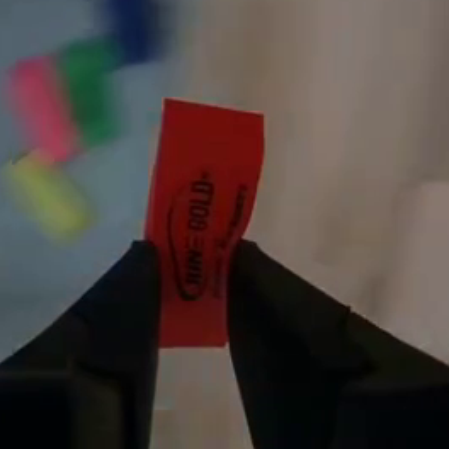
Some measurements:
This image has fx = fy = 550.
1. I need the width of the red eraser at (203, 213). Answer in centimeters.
1.8 centimeters
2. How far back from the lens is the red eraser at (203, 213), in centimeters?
10.0 centimeters
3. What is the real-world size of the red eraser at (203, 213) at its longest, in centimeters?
4.5 centimeters
